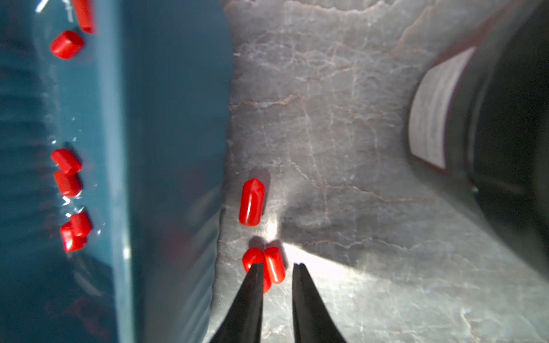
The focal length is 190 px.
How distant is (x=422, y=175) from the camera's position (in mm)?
76

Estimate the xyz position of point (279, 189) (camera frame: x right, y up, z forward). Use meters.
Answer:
(0.002, -0.011, 0.103)

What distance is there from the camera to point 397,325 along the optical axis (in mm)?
100

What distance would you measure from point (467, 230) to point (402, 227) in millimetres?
24

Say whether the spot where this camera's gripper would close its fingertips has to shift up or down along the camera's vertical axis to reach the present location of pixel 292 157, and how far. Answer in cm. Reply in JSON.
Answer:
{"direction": "up", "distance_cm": 5.5}

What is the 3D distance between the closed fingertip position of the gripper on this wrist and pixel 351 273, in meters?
0.040

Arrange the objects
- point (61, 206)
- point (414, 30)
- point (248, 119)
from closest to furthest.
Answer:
point (414, 30) < point (248, 119) < point (61, 206)

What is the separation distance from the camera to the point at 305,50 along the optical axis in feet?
0.278

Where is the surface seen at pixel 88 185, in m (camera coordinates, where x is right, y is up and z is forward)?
(-0.141, -0.013, 0.144)

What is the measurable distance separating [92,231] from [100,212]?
0.023m

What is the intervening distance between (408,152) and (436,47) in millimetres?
38

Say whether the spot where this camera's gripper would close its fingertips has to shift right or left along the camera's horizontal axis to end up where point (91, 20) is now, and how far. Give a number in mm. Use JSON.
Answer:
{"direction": "left", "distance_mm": 101}

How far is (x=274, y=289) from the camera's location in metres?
0.118

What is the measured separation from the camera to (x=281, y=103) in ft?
0.304

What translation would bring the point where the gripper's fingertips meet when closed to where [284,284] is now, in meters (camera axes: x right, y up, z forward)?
(0.005, -0.015, 0.020)

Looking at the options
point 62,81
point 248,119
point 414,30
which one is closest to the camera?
point 414,30

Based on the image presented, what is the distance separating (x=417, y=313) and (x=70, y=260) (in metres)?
0.253

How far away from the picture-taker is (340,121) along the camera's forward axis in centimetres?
8.7

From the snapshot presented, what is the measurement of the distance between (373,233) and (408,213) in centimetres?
1.7

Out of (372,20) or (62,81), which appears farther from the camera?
(62,81)

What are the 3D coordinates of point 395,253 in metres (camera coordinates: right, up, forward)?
(0.058, -0.039, 0.093)

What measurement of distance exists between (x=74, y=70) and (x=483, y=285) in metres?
0.247

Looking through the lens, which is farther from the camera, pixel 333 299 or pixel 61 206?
pixel 61 206

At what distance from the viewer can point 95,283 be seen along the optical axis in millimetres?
164

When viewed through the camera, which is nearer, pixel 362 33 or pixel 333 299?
pixel 362 33

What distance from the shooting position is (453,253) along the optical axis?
0.280 ft

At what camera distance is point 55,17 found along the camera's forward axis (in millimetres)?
118
